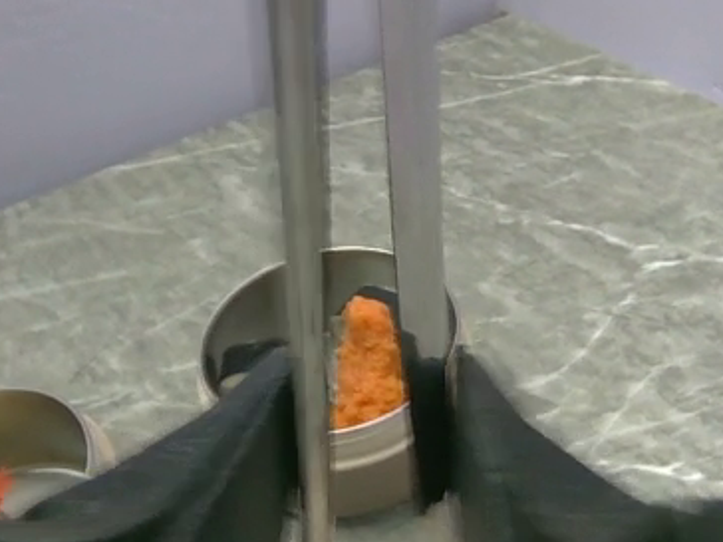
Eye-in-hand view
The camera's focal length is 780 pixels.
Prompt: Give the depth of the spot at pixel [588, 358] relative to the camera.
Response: ~36.3 centimetres.

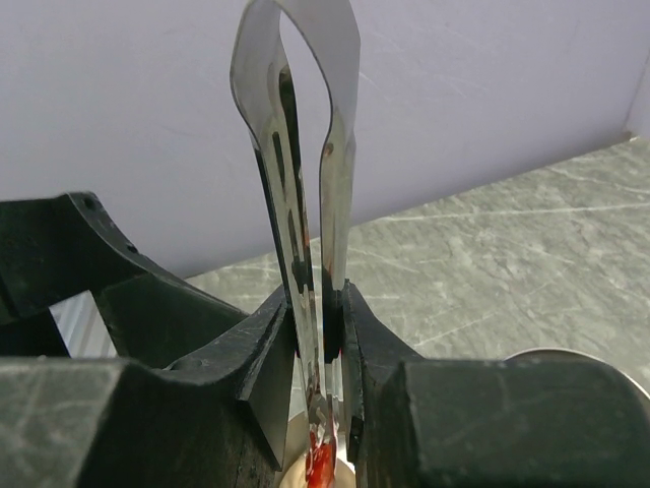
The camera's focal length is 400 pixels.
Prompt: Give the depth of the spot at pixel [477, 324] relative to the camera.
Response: ~37.5 centimetres.

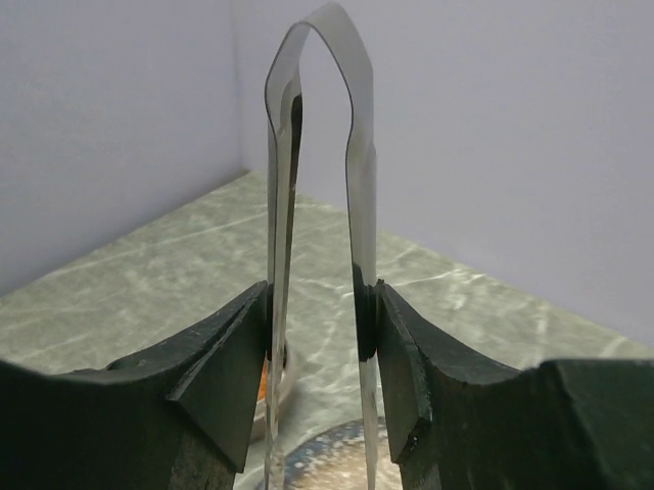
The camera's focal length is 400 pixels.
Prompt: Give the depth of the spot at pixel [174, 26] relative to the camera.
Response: ~55.7 centimetres.

